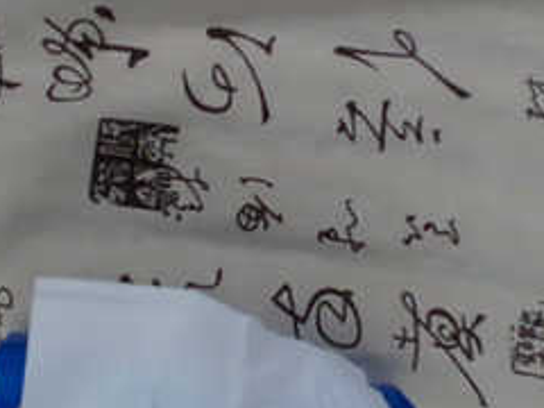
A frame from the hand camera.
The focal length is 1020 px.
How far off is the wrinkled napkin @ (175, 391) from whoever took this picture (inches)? 12.2 in
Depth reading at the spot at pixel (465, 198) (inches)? 14.7 in
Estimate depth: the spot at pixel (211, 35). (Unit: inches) 14.3 in
